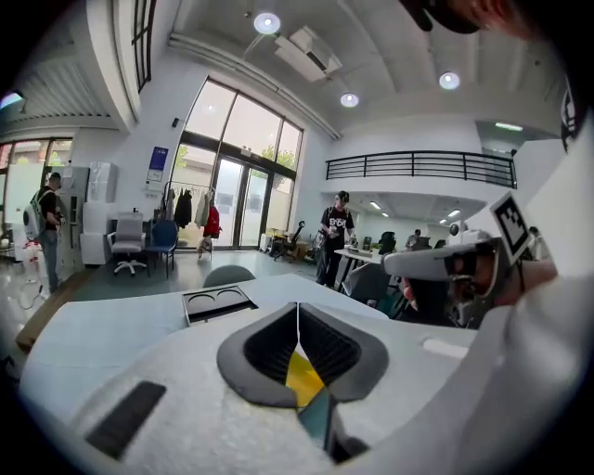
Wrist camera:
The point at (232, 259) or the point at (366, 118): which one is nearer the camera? The point at (232, 259).
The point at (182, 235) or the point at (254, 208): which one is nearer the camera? The point at (182, 235).
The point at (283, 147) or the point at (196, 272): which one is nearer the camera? The point at (196, 272).
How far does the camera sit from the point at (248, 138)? About 3.41m.
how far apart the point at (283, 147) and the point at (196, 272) About 4.42m.
